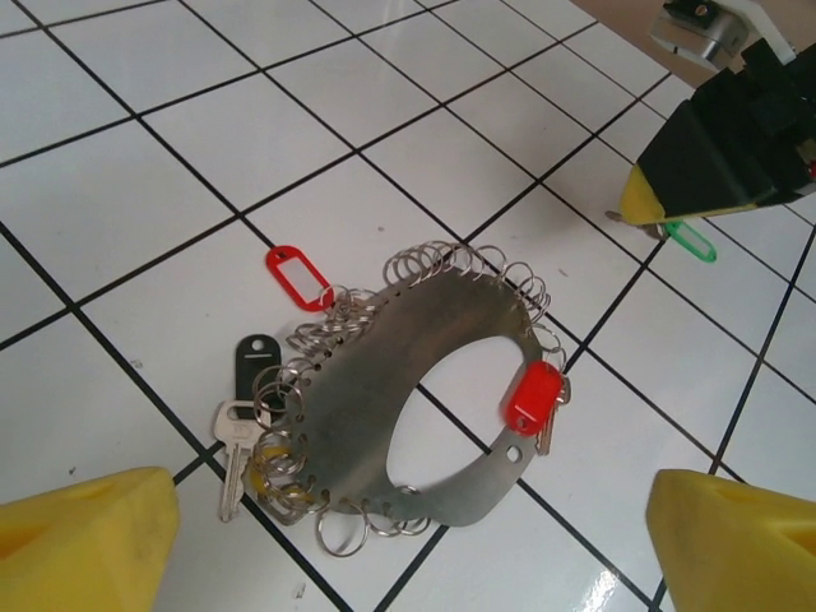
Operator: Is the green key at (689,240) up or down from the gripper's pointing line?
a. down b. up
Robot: a.
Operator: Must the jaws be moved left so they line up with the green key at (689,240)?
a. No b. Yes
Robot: a.
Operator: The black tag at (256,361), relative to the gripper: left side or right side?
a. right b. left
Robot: b.
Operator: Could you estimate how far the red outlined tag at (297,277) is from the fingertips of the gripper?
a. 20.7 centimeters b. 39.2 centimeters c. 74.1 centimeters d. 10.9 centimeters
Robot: a.
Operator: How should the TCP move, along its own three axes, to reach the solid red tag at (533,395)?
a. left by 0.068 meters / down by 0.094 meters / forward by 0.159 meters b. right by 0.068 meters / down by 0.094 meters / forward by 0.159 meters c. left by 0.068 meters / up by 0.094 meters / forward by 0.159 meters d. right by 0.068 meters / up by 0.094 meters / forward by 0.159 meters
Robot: b.
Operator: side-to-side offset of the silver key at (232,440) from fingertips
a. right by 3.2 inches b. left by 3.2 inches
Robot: b.
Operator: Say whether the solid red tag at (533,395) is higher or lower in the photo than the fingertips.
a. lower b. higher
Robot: b.
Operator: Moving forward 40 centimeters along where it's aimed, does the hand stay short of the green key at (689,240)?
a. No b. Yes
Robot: a.
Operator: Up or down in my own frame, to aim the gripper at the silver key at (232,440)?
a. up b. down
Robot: b.
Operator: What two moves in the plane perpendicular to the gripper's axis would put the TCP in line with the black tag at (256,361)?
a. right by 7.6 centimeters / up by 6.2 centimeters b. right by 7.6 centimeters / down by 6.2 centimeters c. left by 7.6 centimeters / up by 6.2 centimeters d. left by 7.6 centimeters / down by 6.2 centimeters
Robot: d.
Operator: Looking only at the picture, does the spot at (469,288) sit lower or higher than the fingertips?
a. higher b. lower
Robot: a.
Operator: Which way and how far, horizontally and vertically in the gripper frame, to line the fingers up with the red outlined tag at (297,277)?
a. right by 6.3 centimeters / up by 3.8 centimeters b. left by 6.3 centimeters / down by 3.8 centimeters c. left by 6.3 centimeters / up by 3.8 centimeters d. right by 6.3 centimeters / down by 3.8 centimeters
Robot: b.
